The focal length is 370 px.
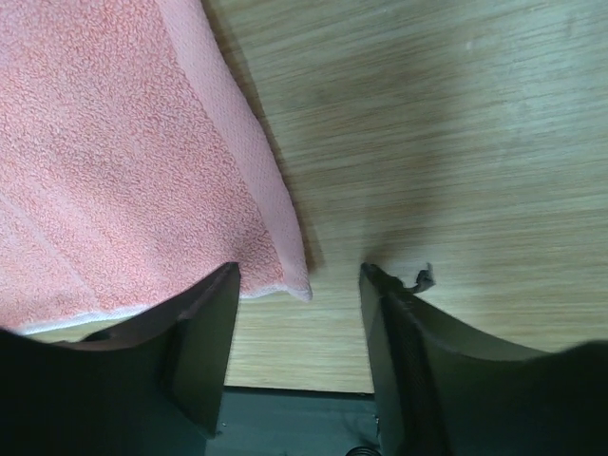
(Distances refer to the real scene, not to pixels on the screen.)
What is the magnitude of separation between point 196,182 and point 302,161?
0.151 feet

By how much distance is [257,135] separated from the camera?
5.11 inches

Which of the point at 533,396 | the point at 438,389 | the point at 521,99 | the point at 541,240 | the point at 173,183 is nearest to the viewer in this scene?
the point at 533,396

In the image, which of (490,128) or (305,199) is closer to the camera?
(490,128)

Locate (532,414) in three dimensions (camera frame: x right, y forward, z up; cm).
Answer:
(2.8, 4.5, -2.3)

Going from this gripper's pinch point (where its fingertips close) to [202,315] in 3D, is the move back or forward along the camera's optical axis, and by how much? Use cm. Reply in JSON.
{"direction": "back", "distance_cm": 5.1}

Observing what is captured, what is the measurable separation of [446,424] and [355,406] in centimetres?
15.1

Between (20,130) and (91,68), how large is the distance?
0.053 m

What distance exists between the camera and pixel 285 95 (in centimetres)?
11.9

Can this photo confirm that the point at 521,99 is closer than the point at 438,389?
No

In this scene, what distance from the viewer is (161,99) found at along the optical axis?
0.131 m

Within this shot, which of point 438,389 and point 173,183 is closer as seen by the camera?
point 438,389

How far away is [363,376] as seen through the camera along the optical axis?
188 mm

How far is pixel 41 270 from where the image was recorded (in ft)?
0.690

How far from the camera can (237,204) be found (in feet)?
0.488

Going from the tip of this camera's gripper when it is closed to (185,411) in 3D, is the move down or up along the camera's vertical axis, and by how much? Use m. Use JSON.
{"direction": "down", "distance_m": 0.025}

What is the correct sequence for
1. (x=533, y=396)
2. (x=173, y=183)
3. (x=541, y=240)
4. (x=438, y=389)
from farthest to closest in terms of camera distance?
(x=173, y=183) → (x=541, y=240) → (x=438, y=389) → (x=533, y=396)

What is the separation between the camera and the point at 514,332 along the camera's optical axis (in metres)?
0.148

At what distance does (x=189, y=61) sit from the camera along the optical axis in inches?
4.76

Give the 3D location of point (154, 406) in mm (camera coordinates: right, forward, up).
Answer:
(-28, 69, -33)

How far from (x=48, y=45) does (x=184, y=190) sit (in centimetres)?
6.8

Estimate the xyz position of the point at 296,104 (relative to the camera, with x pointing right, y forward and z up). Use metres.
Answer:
(-0.003, 0.120, 0.040)

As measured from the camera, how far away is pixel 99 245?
184 millimetres

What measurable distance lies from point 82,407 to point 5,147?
163 mm

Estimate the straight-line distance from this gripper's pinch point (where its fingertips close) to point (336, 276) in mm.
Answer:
18

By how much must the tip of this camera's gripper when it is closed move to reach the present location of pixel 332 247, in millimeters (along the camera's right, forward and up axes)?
(14, -1, 10)

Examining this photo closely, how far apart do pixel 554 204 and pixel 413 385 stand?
0.078 meters
